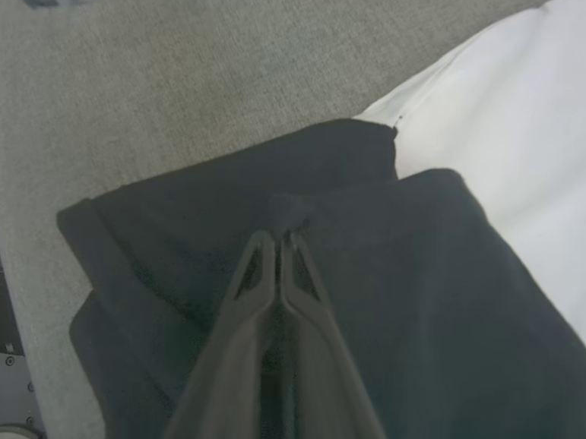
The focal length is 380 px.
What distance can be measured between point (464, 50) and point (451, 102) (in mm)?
27

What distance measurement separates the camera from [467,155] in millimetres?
165

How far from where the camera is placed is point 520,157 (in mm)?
167

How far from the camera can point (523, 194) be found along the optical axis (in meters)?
0.17

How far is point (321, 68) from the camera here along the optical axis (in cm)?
18.1

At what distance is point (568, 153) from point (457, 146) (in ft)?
0.16

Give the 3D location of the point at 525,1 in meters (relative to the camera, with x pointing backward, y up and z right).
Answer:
(-0.189, 0.109, 0.116)

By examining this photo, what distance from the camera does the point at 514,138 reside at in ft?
0.55

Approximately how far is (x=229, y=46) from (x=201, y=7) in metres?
0.03

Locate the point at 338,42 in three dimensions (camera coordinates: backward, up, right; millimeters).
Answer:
(-183, 87, 22)

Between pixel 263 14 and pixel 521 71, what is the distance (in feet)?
0.41

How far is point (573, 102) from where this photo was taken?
17.2 cm

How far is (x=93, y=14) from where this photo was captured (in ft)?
0.61

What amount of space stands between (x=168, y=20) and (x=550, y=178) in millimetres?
195

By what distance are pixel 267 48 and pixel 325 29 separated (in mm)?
31

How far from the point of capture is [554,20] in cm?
17.9

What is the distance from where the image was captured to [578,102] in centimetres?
17.3

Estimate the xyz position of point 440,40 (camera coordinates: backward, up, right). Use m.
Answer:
(-0.183, 0.086, 0.071)
